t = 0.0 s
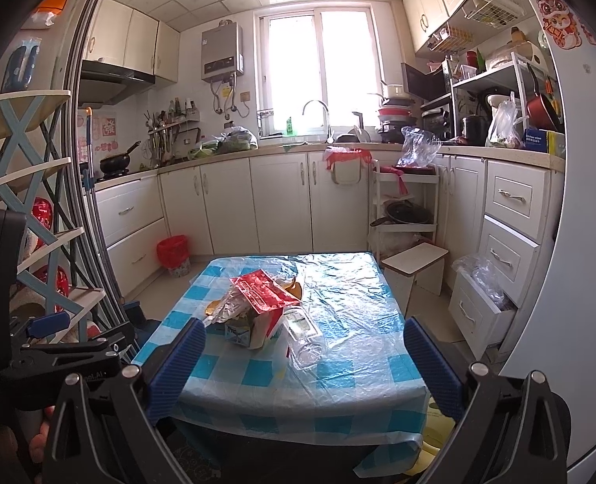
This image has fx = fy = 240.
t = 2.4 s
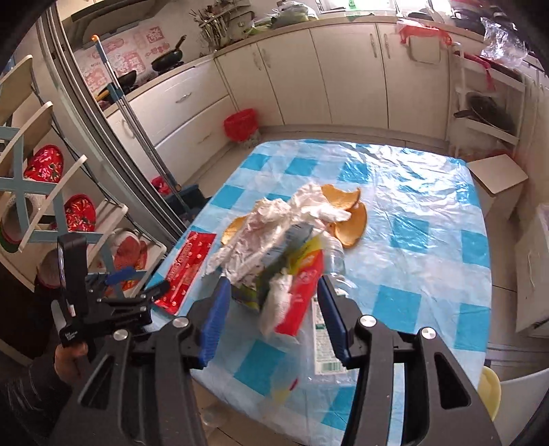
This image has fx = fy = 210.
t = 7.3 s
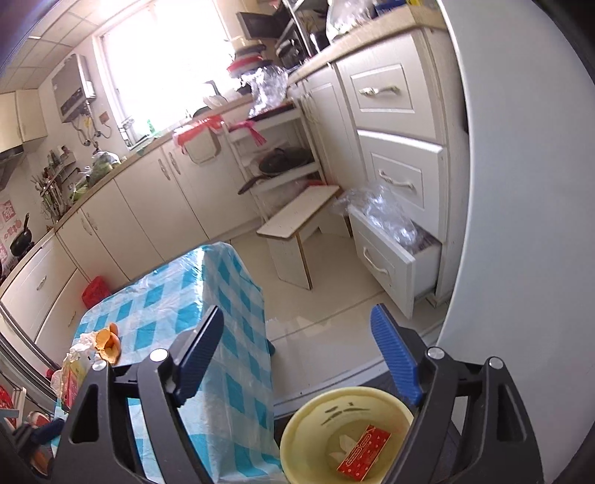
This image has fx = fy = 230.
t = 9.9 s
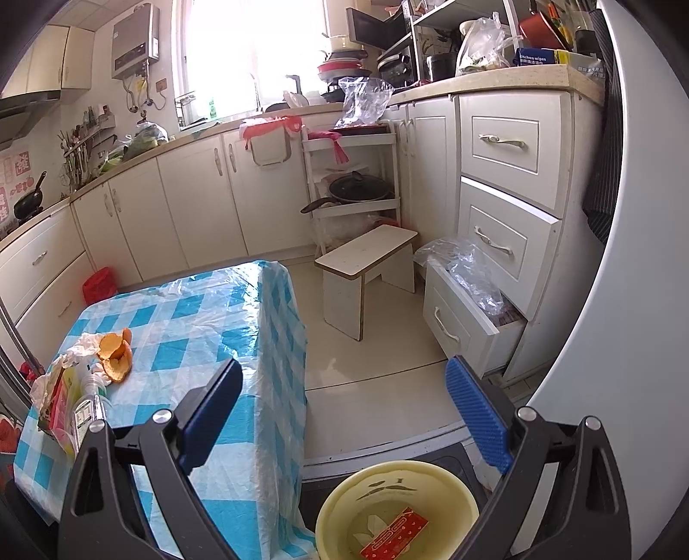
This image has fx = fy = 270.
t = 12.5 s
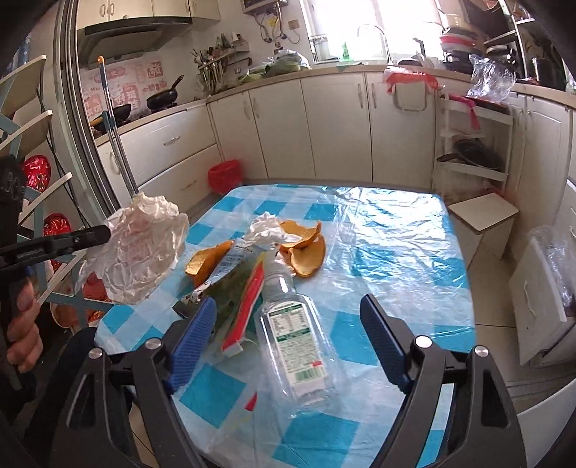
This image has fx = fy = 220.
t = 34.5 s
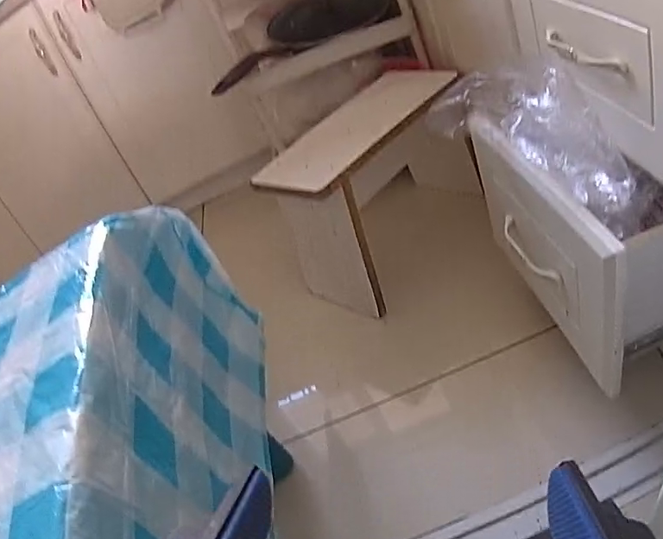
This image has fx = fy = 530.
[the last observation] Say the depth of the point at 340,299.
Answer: 3.0 feet
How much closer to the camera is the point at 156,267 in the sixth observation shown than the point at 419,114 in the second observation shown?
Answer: 0.9 feet
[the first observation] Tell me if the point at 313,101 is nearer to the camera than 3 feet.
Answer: nope
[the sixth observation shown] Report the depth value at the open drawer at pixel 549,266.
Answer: 1.9 feet
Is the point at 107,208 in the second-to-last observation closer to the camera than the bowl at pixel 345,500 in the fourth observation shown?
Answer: nope
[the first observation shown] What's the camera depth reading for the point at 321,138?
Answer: 6.0 feet
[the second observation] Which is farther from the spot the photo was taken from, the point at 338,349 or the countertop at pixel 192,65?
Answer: the countertop at pixel 192,65
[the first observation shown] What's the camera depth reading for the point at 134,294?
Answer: 4.3 feet
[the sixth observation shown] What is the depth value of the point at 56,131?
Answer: 3.9 feet
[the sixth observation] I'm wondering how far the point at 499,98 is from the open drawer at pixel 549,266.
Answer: 0.7 feet
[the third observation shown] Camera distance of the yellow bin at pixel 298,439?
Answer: 1.0 feet
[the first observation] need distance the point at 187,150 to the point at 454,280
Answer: 7.1 feet
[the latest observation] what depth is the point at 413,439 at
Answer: 2.2 feet
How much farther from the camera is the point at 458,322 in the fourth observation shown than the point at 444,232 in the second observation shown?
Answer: 1.2 feet
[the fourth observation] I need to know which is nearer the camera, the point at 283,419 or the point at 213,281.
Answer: the point at 283,419
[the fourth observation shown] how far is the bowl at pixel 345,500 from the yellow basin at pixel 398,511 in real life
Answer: 0.6 feet
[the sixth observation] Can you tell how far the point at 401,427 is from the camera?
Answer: 2.3 feet
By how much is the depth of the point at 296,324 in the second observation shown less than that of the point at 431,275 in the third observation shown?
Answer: 1.2 feet
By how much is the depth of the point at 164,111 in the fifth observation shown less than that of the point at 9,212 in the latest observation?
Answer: 0.8 feet
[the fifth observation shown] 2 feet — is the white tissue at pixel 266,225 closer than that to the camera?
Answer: yep
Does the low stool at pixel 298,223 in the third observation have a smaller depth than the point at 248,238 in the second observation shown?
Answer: nope
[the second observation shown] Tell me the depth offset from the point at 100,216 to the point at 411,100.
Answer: 1.2 feet
